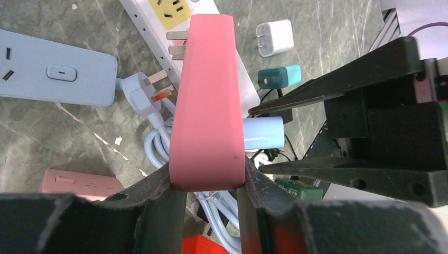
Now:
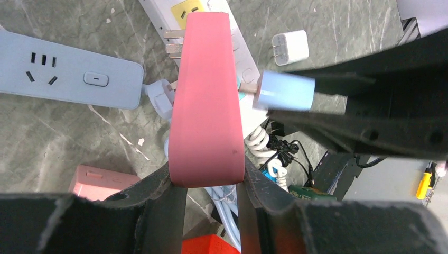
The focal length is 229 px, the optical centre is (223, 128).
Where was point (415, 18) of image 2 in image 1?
[395, 9]
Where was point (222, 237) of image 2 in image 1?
[208, 236]
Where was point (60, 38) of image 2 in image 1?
[16, 26]
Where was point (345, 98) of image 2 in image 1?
hidden
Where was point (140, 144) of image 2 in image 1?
[117, 143]
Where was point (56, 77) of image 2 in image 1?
[12, 71]
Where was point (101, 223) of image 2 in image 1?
on the gripper
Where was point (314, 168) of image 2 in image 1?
[300, 160]
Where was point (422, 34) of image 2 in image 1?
[401, 26]
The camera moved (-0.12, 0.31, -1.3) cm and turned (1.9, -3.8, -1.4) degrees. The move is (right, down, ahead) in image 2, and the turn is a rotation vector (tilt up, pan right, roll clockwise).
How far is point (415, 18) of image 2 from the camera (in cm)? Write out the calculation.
Same point in image 1: (395, 9)
Lens distortion: small
Corrected for the turn = (395, 9) rotated by (-1.9, 3.8, 1.4) degrees = (420, 17)
Parallax in x = 420 − 415 = 5 px, too small to triangulate
Depth by eye ≈ 55.8 cm
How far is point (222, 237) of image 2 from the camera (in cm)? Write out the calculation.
Same point in image 1: (208, 236)
Lens distortion: small
Corrected for the turn = (208, 236) rotated by (-1.9, 3.8, 1.4) degrees = (220, 245)
Parallax in y = 245 − 237 = 8 px, too small to triangulate
Depth by eye ≈ 31.3 cm
